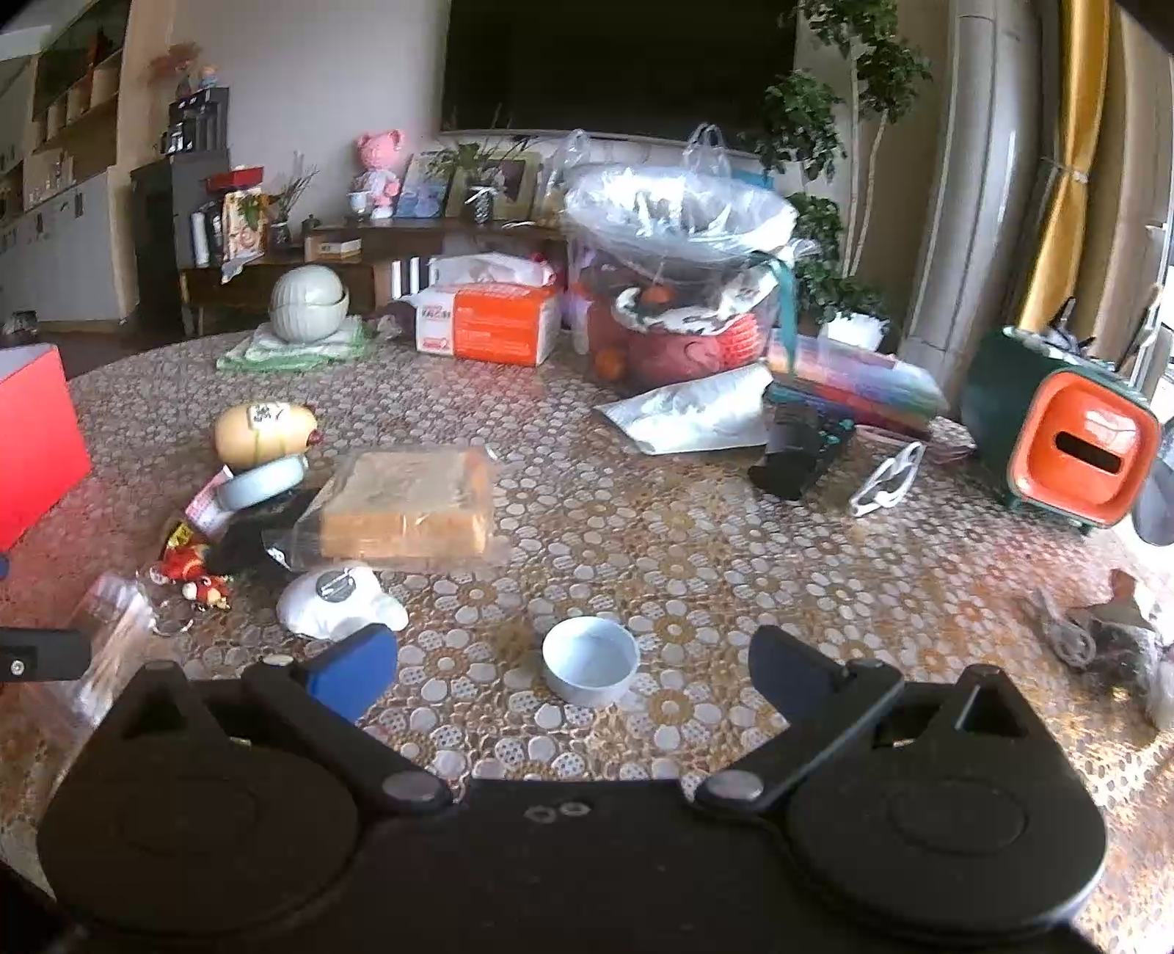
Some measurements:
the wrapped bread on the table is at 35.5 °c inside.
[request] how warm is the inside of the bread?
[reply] 35.5 °c
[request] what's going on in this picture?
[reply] a gripper is reaching over a cluttered, flower-patterned table in a living room, with a little cup between its jaws and bread, bags and other odds and ends around.
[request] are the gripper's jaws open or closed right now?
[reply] open
[request] How far off is the small white cup at (591, 659) from whoever took this picture? Round it.
[reply] 23 cm
[request] I'm wondering whether the small white cup at (591, 659) is less wide than 3 cm.
[reply] no
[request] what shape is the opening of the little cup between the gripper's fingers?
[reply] round
